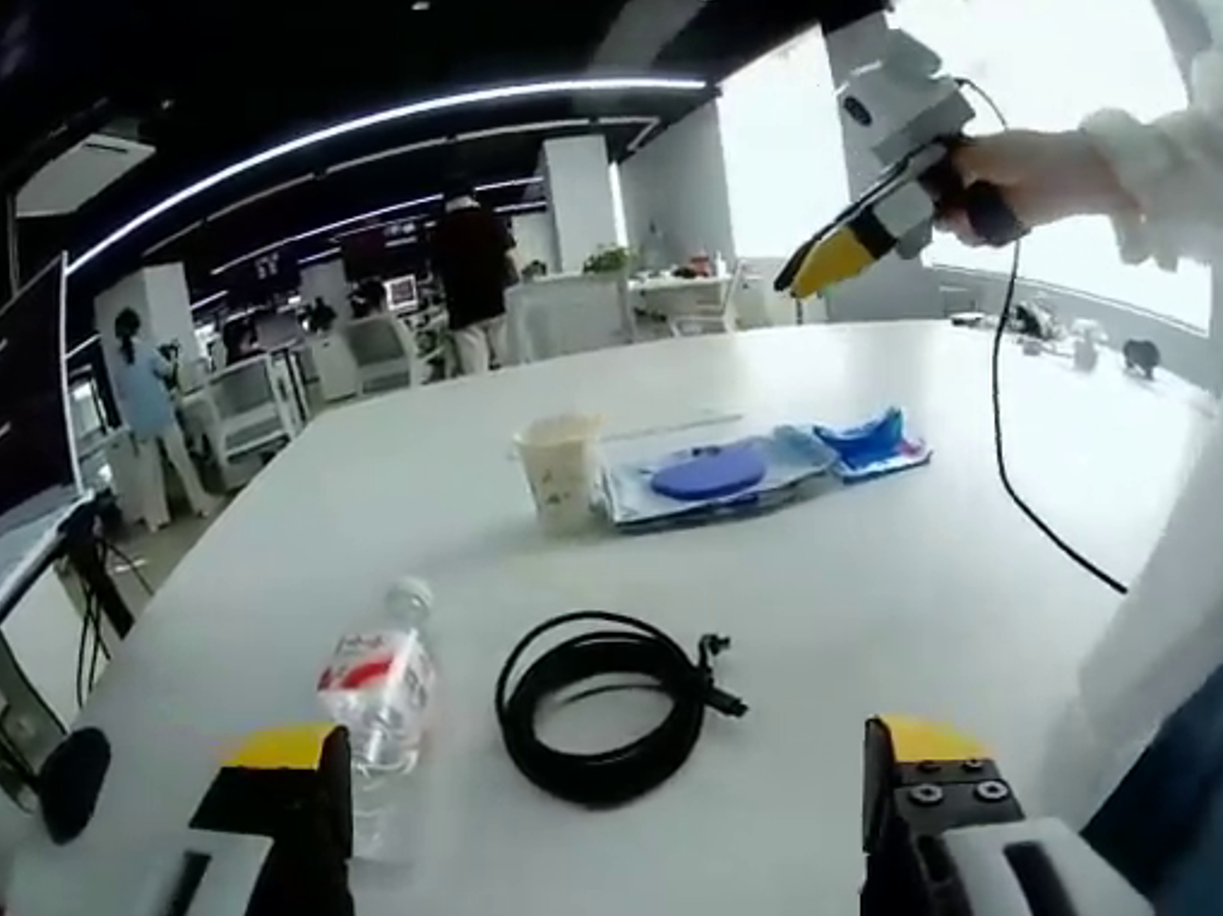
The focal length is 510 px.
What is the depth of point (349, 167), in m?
4.083
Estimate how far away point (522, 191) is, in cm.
538.8
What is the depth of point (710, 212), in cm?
436.1
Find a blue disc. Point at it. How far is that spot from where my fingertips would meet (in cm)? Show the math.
Where the fingertips would meet: at (598, 700), depth ≈ 12.4 cm
Blue disc: at (717, 472), depth ≈ 45.3 cm
Ahead = object depth - fingertip depth = 45.3 - 12.4 = 32.9 cm
Right of the fingertips ≈ 10.1 cm
Down from the fingertips ≈ -8.0 cm
Distance = √(ahead² + right² + down²) = √(32.9² + 10.1² + (-8.0)²) = 35.3 cm
